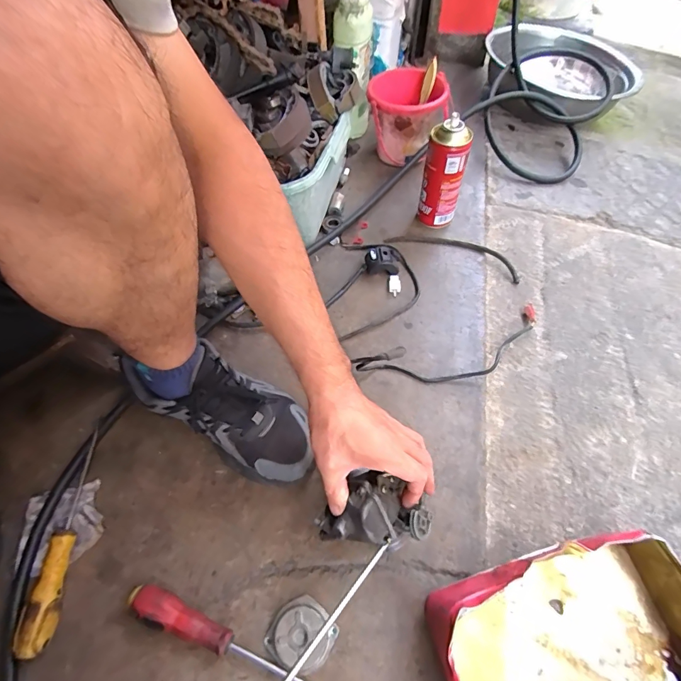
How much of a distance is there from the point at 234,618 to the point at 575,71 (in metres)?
1.273

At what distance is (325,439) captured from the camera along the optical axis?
0.370 m

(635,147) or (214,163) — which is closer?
(214,163)

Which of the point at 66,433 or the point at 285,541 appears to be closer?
the point at 285,541

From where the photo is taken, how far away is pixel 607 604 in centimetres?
43.7

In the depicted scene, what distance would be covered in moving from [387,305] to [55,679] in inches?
23.20

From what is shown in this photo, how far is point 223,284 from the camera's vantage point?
630 millimetres

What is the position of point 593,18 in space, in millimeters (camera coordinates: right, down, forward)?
(984, -1254, 1566)

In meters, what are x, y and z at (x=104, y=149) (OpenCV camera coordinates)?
(-0.097, -0.078, 0.165)

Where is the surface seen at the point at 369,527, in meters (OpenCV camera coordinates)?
(0.028, 0.177, 0.381)

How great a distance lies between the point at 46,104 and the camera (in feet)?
0.472

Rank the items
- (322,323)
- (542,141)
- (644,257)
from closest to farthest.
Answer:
1. (322,323)
2. (644,257)
3. (542,141)

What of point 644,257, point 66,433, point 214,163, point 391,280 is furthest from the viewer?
point 644,257

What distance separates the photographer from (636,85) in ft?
2.976

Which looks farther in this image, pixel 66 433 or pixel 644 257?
pixel 644 257

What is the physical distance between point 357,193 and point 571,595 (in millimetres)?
710

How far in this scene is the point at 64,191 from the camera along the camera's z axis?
171 mm

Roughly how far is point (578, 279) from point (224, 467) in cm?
65.1

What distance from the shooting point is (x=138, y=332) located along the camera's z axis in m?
0.324

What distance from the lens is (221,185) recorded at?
1.015 feet

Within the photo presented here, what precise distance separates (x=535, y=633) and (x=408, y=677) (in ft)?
0.464

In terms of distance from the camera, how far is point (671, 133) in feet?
3.453

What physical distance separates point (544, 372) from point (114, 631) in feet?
2.043
